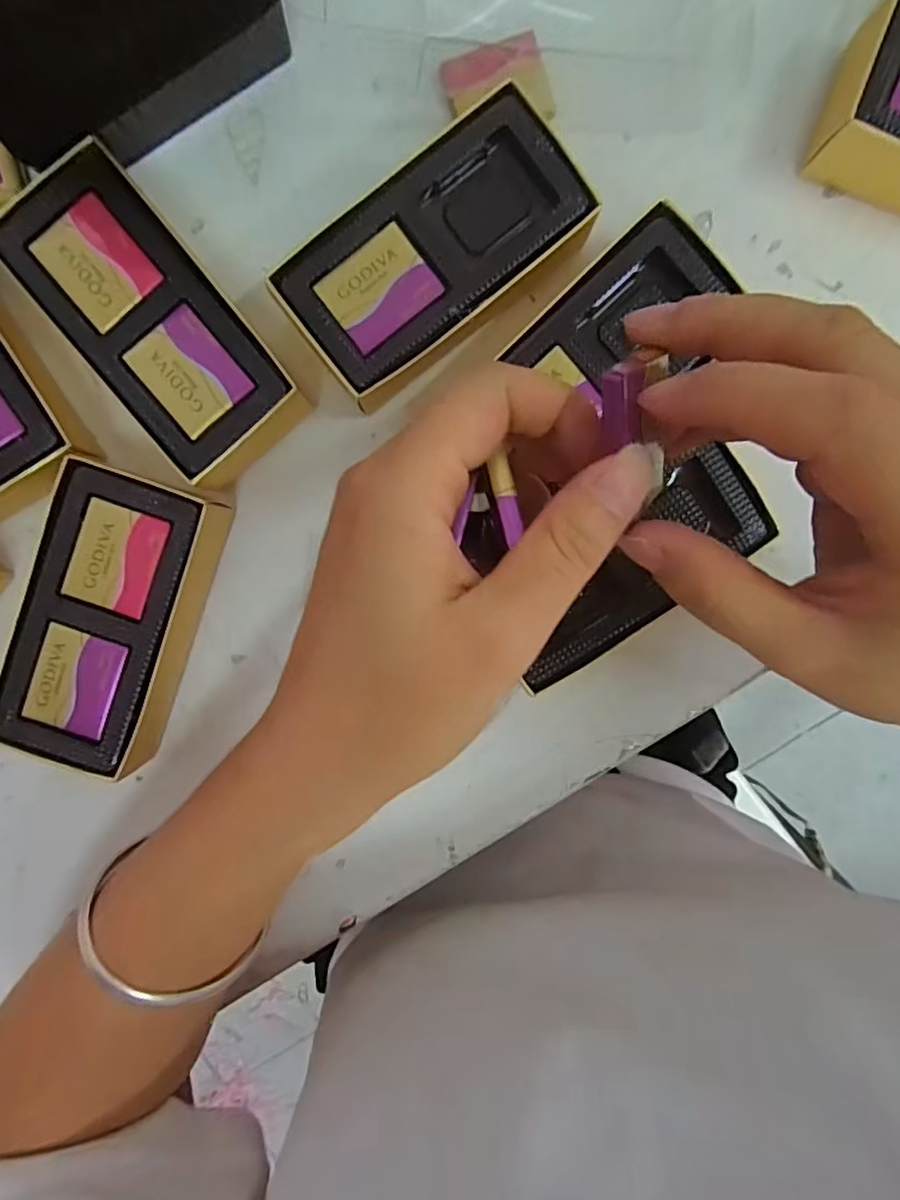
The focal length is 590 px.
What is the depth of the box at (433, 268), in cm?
22.9
